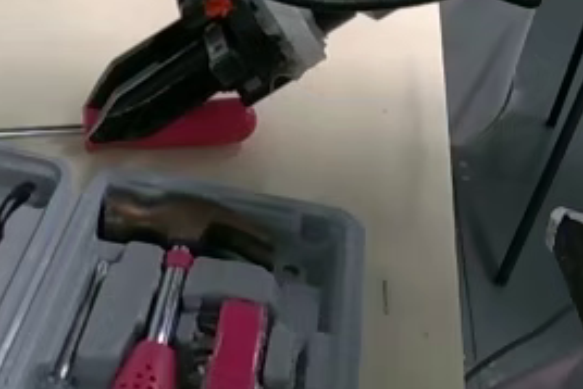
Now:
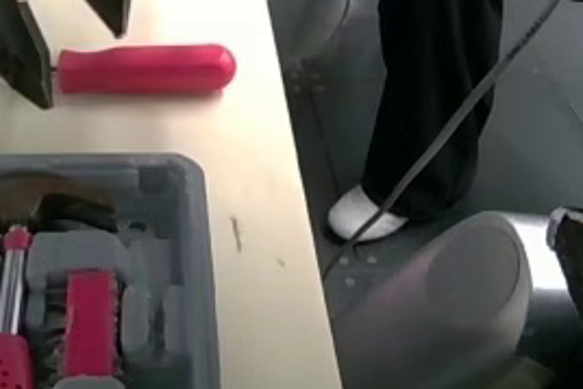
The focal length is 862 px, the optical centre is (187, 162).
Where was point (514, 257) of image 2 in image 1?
out of view
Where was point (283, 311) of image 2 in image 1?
[422, 381]
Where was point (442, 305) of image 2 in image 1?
out of view
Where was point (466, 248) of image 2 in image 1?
out of view
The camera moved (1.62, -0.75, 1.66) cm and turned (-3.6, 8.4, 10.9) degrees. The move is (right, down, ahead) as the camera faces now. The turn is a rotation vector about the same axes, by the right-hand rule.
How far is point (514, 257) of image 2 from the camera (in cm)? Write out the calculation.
Match in image 1: out of view, so can't triangulate
Depth by eye ≈ 40.3 cm
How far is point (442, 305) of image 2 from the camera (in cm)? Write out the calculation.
Match in image 1: out of view, so can't triangulate
Depth by eye ≈ 42.8 cm
